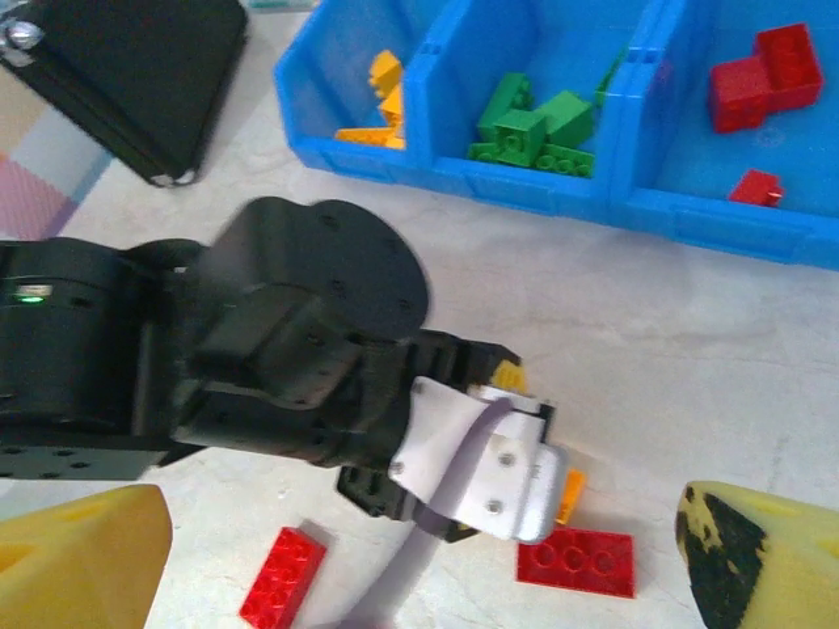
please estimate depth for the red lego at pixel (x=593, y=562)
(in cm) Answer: ~28.4 cm
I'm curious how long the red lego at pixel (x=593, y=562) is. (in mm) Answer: ~63 mm
